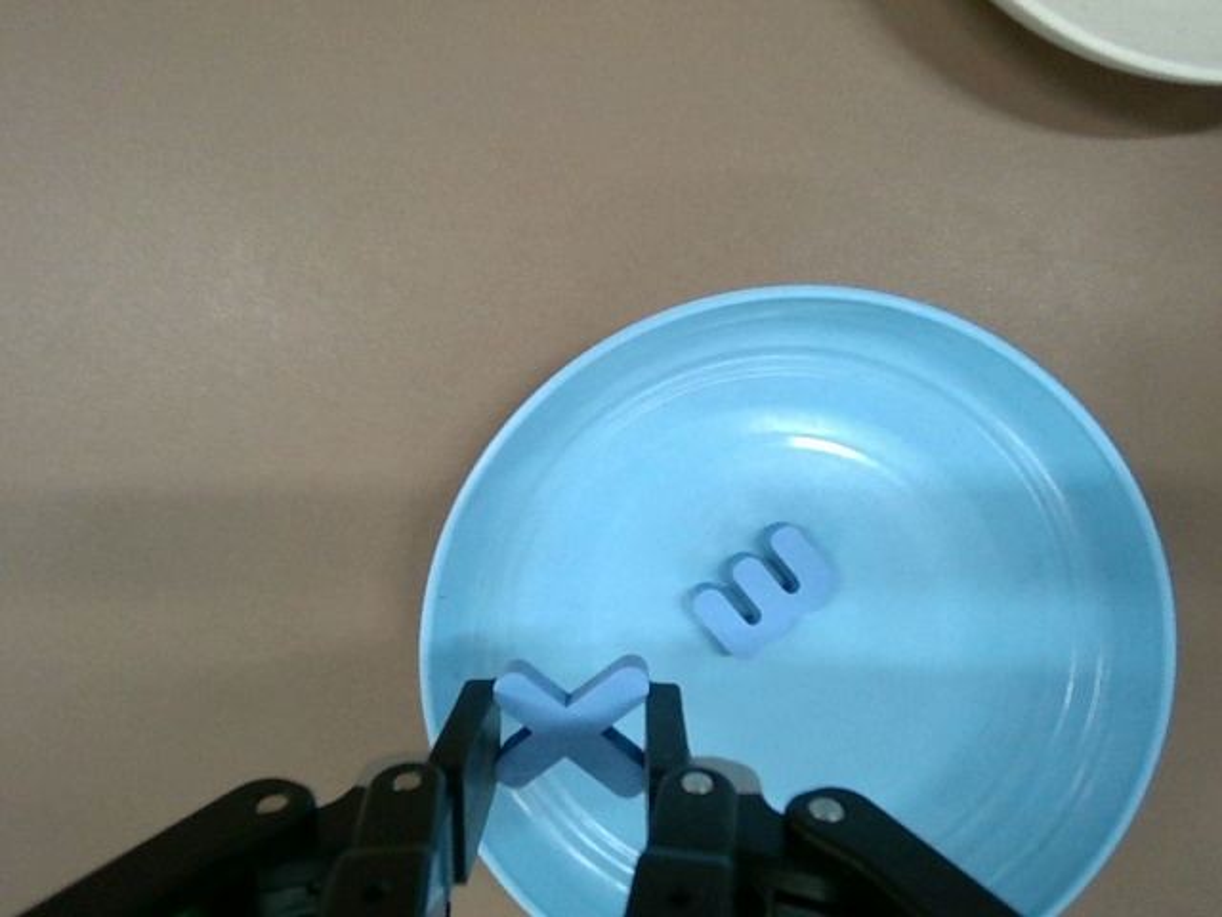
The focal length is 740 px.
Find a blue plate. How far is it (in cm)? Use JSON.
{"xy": [978, 679], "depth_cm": 21.4}
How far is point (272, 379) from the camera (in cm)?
21.5
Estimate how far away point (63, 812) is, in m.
0.23
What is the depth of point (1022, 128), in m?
0.21
